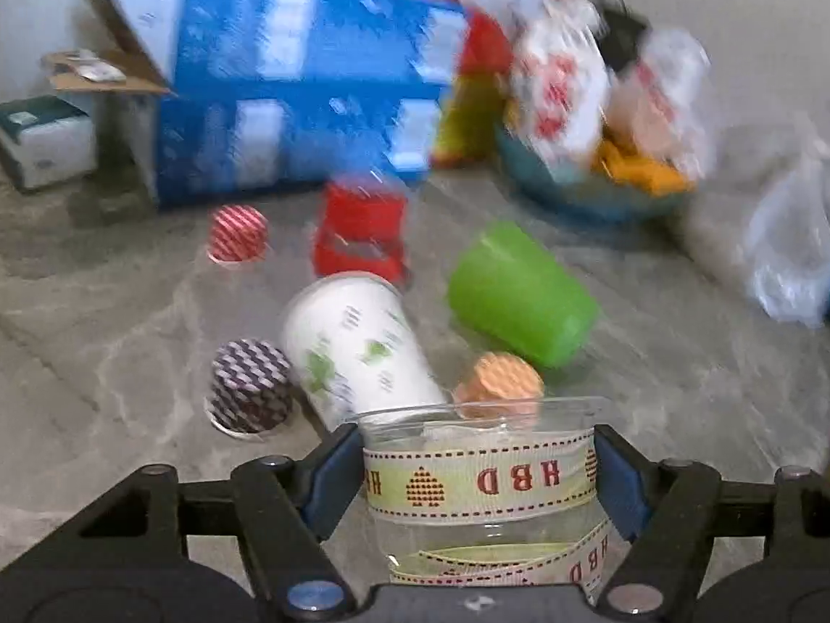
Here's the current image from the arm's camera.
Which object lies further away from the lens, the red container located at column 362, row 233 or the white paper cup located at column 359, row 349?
The red container is the more distant one.

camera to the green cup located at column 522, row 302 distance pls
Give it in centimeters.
Looks like 33.6 cm.

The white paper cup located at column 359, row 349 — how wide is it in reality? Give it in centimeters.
Somewhere near 6.4 cm.

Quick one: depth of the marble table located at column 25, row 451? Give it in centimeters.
Somewhere near 19.2 cm.

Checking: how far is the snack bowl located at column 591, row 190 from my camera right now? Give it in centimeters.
54.8 cm.

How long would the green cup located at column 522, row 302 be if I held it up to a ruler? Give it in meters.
Estimated 0.099 m.

